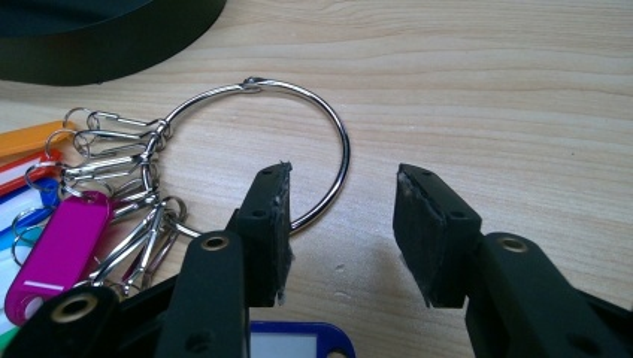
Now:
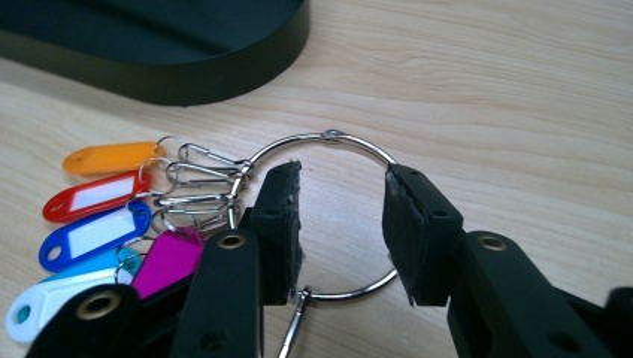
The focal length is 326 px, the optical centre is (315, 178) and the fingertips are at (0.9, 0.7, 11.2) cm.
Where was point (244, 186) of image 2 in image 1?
[161, 147]
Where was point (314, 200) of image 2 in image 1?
[235, 149]
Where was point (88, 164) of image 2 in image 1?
out of view
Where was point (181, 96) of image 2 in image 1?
[91, 70]
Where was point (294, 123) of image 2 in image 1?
[214, 80]
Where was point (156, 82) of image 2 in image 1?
[57, 57]
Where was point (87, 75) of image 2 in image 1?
out of view
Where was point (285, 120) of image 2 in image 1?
[205, 79]
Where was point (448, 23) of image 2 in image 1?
out of view
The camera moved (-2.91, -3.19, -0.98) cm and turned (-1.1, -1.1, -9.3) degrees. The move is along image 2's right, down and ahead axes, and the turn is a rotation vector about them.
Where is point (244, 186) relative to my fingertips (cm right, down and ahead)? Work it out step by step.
In image 1: (161, 147)
Lens distortion: small
With the camera's turn undone = (161, 147) rotated by (1.1, 1.1, 9.3) degrees = (176, 117)
Shift in y = 117 − 186 = -69 px
Pixels from centre = 117 − 178 = -61 px
Depth = (focal length × move down − pixels from centre × move ahead) ÷ shift = (326 × (-3.19) − (-61) × (-0.98)) ÷ (-69) = (-1039.94 − 59.78) ÷ (-69) = -1099.72 ÷ (-69) = 15.9 cm
Right of the camera = (x − centre x) × depth ÷ focal length = (244 − 315) × 15.9 ÷ 326 = -3.5 cm
Down from the camera = (y − centre y) × depth ÷ focal length = (186 − 178) × 15.9 ÷ 326 = 0.4 cm
Offset = (right, down, depth) − fingertips = (-3.5, 0.4, 15.9) − (0.9, 0.7, 11.2) = (-4.4, -0.3, 4.7) cm
Between the fingers? no
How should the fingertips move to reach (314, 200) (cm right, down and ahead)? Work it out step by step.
In image 1: (235, 149)
Lens distortion: small
With the camera's turn undone = (235, 149) rotated by (1.1, 1.1, 9.3) degrees = (248, 131)
Shift in y = 131 − 200 = -69 px
Pixels from centre = 131 − 178 = -47 px
Depth = (focal length × move down − pixels from centre × move ahead) ÷ shift = (326 × (-3.19) − (-47) × (-0.98)) ÷ (-69) = (-1039.94 − 46.06) ÷ (-69) = -1086 ÷ (-69) = 15.7 cm
Right of the camera = (x − centre x) × depth ÷ focal length = (314 − 315) × 15.7 ÷ 326 = 0.0 cm
Down from the camera = (y − centre y) × depth ÷ focal length = (200 − 178) × 15.7 ÷ 326 = 1.1 cm
Offset = (right, down, depth) − fingertips = (0.0, 1.1, 15.7) − (0.9, 0.7, 11.2) = (-0.9, 0.4, 4.5) cm
Between the fingers? no
